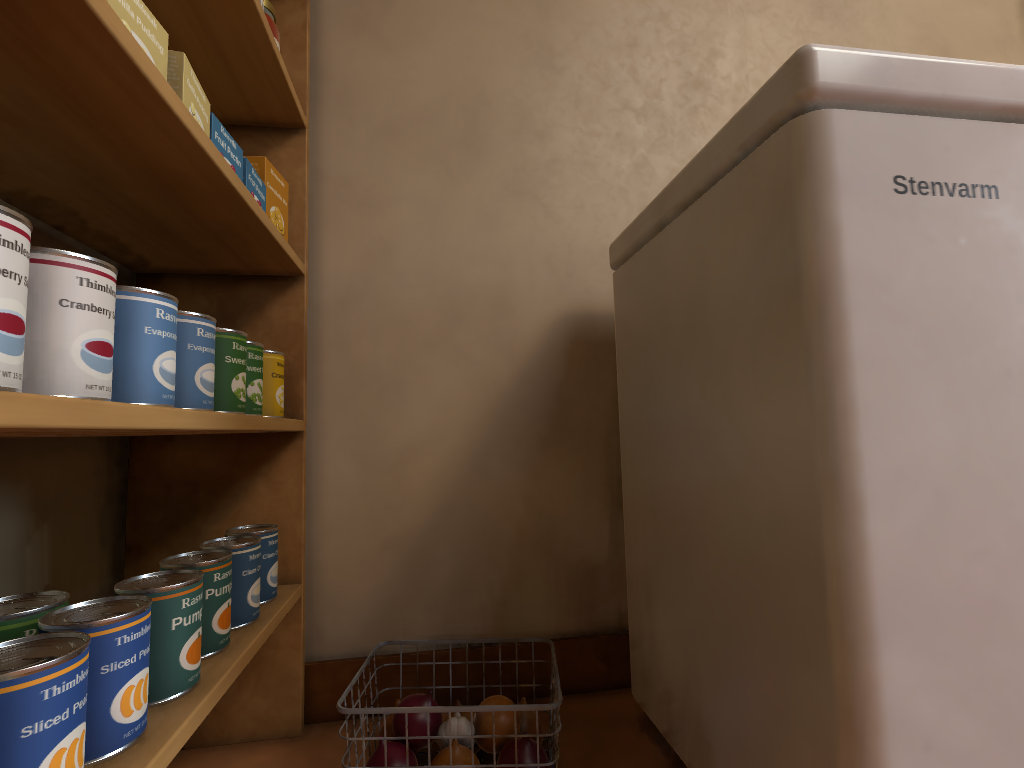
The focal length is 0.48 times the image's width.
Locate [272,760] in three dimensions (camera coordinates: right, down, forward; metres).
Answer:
(-0.373, 0.587, 0.799)

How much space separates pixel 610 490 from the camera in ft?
3.394

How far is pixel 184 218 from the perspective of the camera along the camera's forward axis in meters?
0.672

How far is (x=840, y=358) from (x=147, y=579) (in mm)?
714

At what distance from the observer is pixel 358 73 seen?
103.2 centimetres

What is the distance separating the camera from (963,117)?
499 mm

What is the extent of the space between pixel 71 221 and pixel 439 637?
0.864 metres

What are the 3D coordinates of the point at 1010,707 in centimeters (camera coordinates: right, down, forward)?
(42.4, 27.5, 43.6)

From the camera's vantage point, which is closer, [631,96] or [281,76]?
[281,76]

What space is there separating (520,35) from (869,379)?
40.53 inches

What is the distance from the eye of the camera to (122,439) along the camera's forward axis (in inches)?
34.18

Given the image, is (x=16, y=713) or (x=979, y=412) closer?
(x=16, y=713)

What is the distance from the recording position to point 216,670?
0.559 m

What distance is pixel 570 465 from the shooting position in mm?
1026

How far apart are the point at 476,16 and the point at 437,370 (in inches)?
29.87

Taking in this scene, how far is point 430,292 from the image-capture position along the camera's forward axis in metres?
1.014

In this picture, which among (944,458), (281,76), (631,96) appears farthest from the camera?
(631,96)

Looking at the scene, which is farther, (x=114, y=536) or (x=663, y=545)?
(x=114, y=536)

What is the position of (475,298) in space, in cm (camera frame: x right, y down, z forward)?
(-7.3, -17.1, 102.7)

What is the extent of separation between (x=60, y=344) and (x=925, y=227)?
0.715 meters

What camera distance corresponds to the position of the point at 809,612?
1.519 ft

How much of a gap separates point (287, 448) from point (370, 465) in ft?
0.489

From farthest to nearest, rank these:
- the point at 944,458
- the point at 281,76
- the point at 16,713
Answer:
the point at 281,76
the point at 944,458
the point at 16,713
